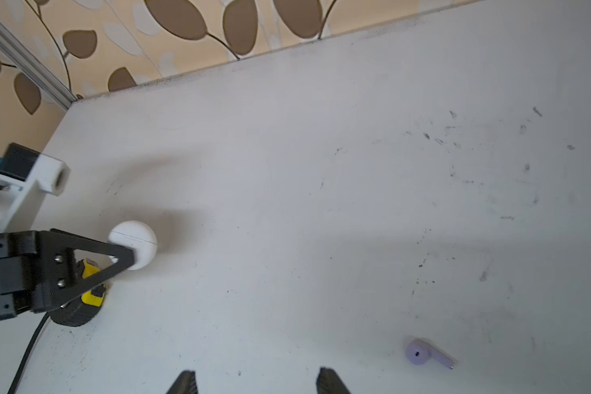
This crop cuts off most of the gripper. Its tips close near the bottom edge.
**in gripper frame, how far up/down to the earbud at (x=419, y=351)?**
Shift 93 millimeters down.

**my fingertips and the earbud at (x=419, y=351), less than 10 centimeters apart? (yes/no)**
no

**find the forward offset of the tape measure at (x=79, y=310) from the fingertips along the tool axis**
That'd be 205 millimeters.

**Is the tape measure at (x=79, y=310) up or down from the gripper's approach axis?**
Move the gripper down.

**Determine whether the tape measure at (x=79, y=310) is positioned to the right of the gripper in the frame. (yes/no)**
no

